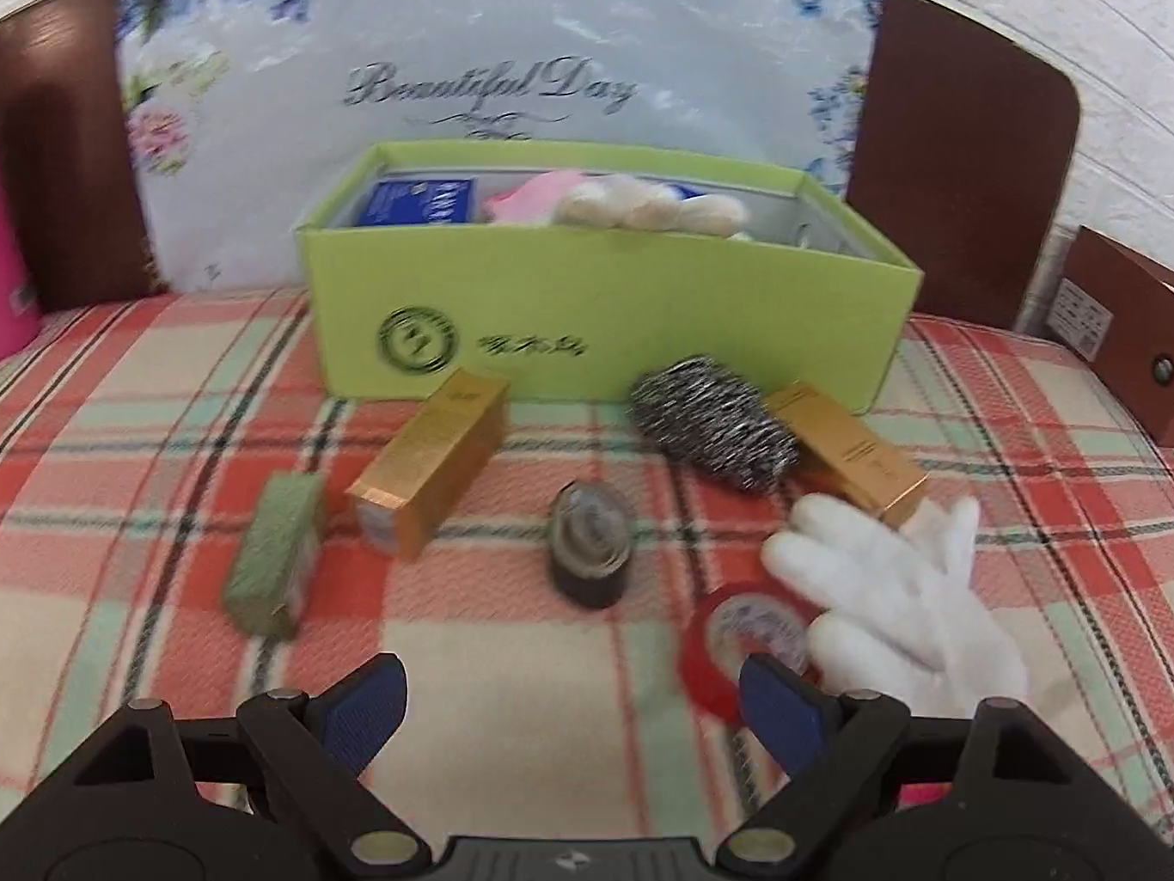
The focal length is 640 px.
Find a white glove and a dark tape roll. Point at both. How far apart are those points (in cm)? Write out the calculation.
White glove: pixel (902, 628), depth ~ 19.8 cm
Dark tape roll: pixel (591, 519), depth ~ 22.5 cm
Offset across the image ~ 11.4 cm
Depth offset = 22.5 - 19.8 = 2.7 cm
Total distance = sqrt(offset across the image**2 + depth offset**2) = sqrt(11.4**2 + 2.7**2) = 11.7 cm
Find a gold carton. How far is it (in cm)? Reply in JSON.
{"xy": [424, 469], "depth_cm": 22.3}
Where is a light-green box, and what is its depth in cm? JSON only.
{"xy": [559, 310], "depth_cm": 26.3}
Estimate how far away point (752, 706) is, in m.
0.13
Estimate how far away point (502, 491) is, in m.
0.26
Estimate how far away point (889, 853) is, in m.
0.06
